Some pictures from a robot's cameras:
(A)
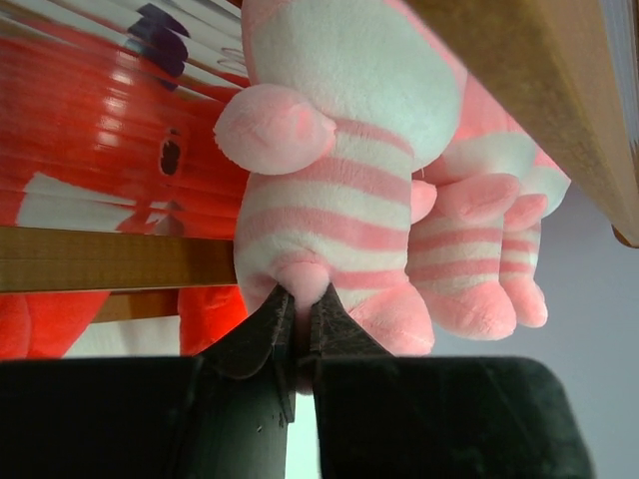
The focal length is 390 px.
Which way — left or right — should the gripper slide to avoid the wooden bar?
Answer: Right
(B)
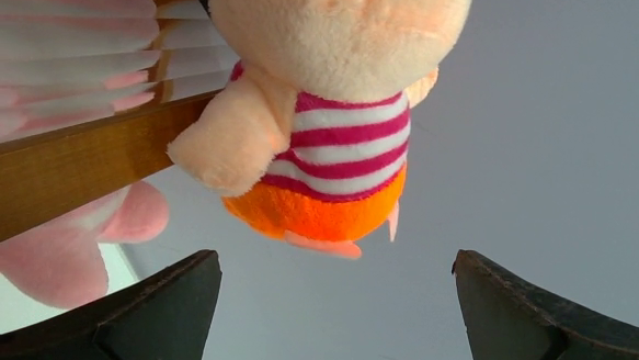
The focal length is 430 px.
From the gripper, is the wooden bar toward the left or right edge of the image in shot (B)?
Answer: Left
